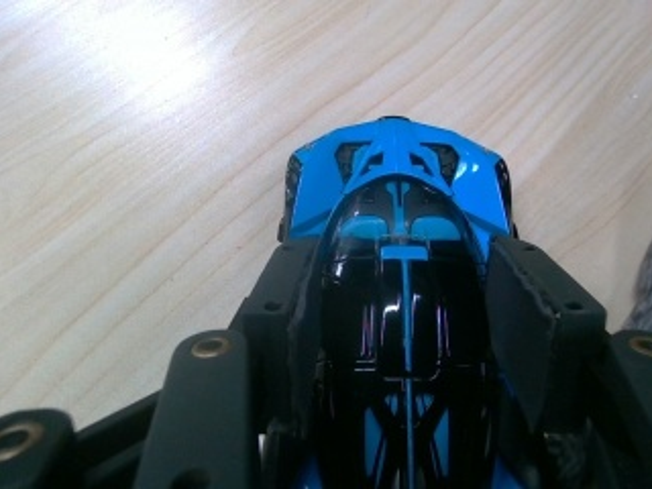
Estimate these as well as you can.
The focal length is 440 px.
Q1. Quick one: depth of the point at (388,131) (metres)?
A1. About 0.135 metres

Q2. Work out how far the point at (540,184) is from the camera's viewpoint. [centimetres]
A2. About 15.3 centimetres

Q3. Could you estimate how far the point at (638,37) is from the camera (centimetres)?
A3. About 18.7 centimetres

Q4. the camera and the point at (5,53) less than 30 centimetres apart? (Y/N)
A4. Y

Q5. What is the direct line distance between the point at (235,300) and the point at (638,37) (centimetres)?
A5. About 20.8 centimetres

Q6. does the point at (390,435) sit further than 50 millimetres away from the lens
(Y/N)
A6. Y

